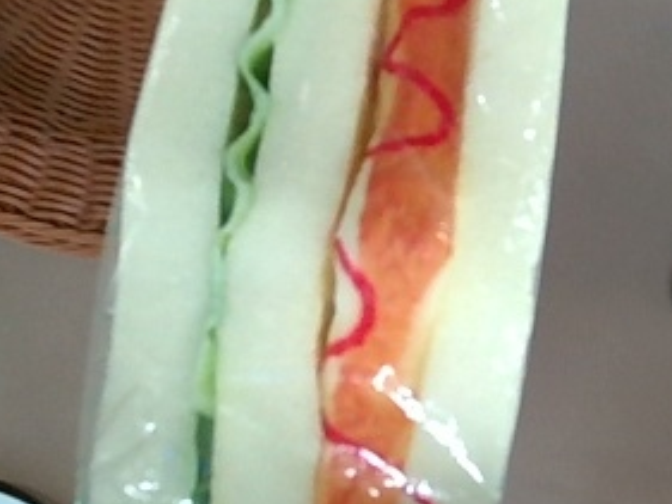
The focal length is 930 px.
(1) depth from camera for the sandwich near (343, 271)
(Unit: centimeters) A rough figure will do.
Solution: 11
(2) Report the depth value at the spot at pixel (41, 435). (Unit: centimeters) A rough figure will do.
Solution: 57
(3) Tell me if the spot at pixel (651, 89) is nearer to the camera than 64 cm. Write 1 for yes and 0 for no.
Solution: 1
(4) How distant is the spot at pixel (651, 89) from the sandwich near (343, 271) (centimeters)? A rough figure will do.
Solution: 36
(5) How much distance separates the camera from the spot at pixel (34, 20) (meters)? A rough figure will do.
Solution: 0.41
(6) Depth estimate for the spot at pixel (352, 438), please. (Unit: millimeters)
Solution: 112
